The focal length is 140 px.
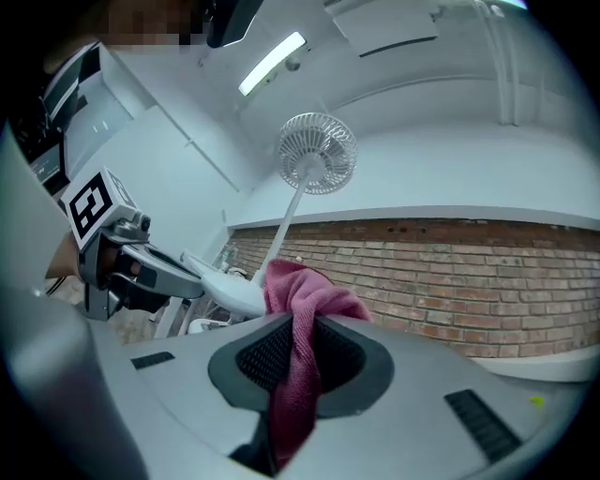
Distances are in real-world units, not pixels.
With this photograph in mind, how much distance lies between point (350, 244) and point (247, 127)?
125.44 inches

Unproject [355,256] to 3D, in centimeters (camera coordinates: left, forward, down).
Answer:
(-32.1, 82.1, 7.1)

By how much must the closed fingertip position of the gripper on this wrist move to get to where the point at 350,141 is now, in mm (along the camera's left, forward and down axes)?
(-78, 71, -209)

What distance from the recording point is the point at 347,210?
898 mm

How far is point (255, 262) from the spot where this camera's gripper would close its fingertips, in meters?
1.35

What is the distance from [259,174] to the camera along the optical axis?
105.72 inches

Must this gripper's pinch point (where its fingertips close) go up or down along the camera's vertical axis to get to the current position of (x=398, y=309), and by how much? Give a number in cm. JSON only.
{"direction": "down", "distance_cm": 24.0}

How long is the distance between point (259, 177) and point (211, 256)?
1.80 metres

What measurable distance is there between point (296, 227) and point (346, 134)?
1171mm

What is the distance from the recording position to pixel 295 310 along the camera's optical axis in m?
0.10

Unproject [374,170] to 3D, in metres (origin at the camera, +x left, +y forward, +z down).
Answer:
(-0.588, 1.004, -0.611)

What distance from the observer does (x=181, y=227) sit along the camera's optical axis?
1764 mm

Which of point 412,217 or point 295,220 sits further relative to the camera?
point 295,220

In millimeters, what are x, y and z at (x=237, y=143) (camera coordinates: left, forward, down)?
(1268, 2270, -1971)

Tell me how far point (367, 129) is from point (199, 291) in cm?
250.2

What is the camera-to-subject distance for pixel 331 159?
197 mm

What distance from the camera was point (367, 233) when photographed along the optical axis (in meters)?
0.87

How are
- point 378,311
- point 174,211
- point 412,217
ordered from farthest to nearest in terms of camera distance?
point 174,211 → point 412,217 → point 378,311

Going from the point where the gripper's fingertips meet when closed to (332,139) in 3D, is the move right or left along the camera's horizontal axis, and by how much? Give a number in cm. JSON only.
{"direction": "right", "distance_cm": 4.9}

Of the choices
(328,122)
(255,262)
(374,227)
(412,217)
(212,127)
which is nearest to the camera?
(328,122)

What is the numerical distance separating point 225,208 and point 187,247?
92.2cm

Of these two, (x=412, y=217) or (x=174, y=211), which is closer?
(x=412, y=217)

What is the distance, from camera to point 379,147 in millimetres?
1185

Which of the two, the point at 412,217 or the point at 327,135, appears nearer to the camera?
the point at 327,135

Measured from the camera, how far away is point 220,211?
2.21 m

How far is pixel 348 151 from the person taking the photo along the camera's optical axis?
0.18 m

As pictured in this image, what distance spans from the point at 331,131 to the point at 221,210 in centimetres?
255.1
